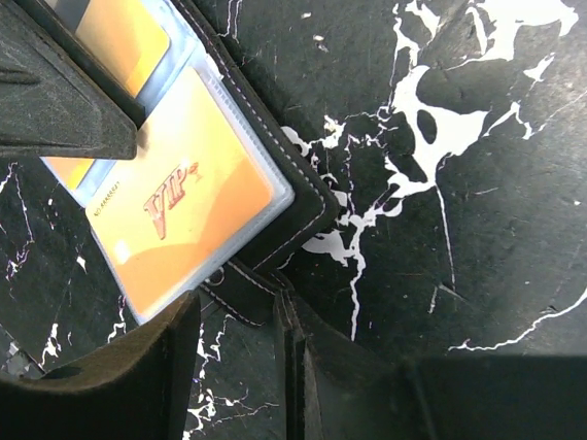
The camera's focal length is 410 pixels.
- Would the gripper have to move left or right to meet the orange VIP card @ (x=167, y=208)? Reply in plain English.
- To line up with the orange VIP card @ (x=167, y=208), the gripper must shift left.
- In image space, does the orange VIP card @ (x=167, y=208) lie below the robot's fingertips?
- No.
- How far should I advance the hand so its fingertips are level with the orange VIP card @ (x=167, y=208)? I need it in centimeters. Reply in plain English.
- Looking down the gripper's axis, the fingertips are behind the orange VIP card @ (x=167, y=208) by 2.3 cm.
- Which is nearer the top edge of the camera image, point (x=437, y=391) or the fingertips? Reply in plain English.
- The fingertips are nearer the top of the camera image than point (x=437, y=391).
